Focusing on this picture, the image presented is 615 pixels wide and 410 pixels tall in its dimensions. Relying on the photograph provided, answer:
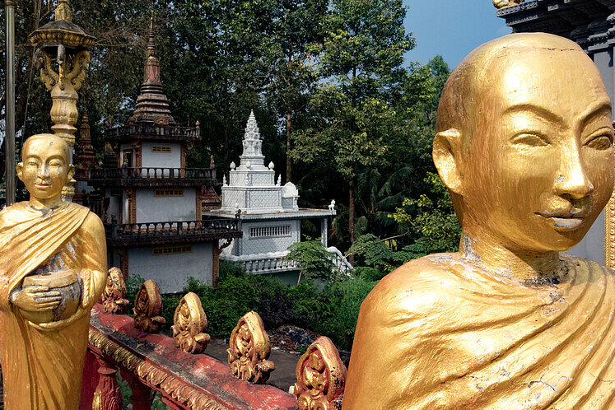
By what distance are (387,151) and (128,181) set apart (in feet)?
37.3

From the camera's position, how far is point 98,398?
9.39ft

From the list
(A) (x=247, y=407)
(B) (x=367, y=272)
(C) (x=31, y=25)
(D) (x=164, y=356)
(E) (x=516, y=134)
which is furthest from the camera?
(B) (x=367, y=272)

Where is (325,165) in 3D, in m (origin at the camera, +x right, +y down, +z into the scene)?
(0.87, -1.97, 25.59)

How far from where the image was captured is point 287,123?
25947 mm

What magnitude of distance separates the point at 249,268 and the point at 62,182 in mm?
18102

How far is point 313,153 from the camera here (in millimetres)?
23421

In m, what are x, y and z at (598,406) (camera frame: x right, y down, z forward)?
(0.55, 0.38, 1.02)

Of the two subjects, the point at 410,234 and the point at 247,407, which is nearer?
the point at 247,407

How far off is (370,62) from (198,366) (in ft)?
72.6

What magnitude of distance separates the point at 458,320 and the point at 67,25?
3.96m

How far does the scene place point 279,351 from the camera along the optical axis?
43.8 feet

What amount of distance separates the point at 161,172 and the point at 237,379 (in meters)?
15.3

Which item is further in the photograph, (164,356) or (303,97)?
(303,97)

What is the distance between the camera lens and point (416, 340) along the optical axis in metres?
1.05

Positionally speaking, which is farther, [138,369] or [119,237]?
[119,237]

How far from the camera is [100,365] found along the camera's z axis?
2.90 m

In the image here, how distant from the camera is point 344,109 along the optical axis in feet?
74.4

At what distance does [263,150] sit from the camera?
28220 mm

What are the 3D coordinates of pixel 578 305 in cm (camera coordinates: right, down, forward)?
(55, 20, 111)

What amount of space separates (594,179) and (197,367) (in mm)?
1608

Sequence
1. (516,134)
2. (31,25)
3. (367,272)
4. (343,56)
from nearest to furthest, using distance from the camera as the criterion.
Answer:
(516,134), (31,25), (367,272), (343,56)

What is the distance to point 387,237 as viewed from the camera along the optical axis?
24288mm
